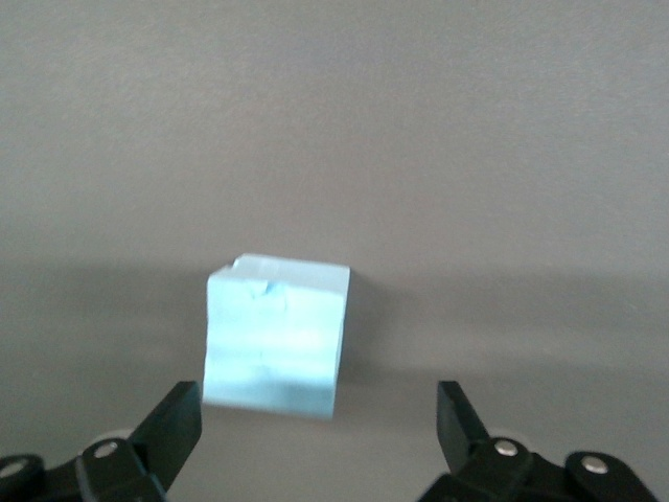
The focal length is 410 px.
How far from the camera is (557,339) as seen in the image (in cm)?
23.3

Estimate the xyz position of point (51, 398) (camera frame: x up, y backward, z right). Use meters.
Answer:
(-0.091, -0.249, -0.178)

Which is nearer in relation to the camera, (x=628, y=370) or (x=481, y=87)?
(x=481, y=87)

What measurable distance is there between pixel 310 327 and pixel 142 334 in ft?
0.400

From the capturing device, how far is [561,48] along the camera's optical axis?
0.677 ft

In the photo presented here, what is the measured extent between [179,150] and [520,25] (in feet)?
0.625

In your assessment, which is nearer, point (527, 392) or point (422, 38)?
point (422, 38)

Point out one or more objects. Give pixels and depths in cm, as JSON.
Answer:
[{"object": "block", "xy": [277, 335], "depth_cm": 18.1}]

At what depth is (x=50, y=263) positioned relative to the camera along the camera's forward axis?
9.22 inches

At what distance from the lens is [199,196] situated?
225 mm

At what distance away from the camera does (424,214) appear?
22.3cm

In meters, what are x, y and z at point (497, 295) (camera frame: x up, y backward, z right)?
(-0.024, -0.230, 0.091)

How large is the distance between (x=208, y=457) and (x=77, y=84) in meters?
0.231

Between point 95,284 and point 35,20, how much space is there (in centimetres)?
14.4

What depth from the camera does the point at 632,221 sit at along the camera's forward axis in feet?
0.722

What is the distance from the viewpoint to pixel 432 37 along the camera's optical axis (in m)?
0.207

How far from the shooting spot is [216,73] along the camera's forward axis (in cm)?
21.3
